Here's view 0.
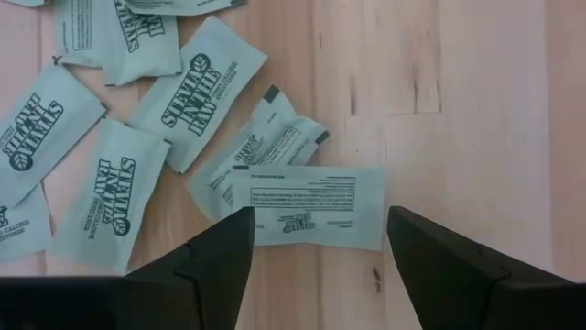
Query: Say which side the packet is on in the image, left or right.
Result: Left
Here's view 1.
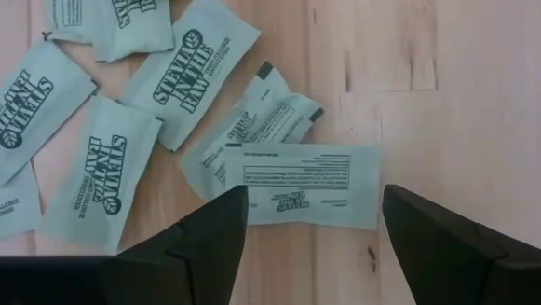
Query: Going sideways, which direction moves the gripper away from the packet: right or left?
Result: Right
